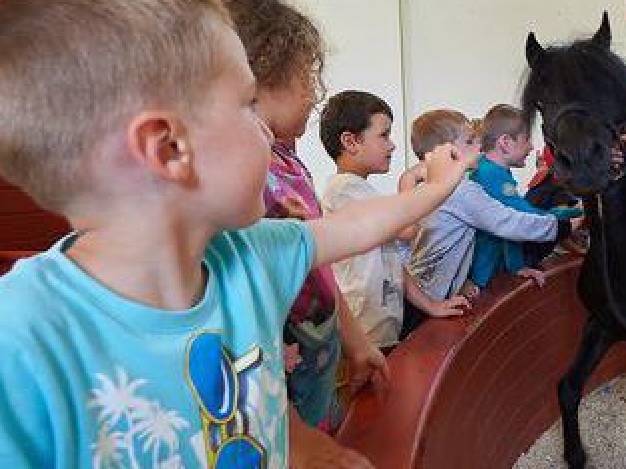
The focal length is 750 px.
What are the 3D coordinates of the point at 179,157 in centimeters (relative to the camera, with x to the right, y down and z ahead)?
(-11, -7, 69)

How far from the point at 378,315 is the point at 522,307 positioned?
0.61 metres

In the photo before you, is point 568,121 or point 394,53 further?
point 394,53

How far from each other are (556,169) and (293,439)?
4.34 feet

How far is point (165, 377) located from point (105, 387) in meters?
0.06

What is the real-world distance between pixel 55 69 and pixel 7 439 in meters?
0.30

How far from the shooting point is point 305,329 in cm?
142

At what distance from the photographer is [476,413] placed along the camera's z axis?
7.04 feet

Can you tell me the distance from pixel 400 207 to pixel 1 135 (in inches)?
20.4

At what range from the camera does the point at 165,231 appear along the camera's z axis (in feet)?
2.34

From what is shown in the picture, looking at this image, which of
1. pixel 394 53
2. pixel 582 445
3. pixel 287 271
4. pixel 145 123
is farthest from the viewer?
pixel 394 53

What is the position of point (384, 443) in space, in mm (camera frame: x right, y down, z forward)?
(123, 360, 1278)

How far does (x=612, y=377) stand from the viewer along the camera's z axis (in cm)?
392

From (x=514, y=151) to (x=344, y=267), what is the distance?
1.00 meters

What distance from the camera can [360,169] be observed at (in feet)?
8.65

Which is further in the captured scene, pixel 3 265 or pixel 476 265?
pixel 476 265

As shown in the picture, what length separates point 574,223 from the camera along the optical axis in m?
3.25

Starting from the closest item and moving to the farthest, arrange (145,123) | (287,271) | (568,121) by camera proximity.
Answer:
1. (145,123)
2. (287,271)
3. (568,121)

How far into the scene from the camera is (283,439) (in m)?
0.83

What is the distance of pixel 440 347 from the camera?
6.25 feet

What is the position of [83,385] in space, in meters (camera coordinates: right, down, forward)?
(-0.17, 0.12, 0.61)

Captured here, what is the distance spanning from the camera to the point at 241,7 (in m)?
1.35

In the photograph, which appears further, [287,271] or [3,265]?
[3,265]
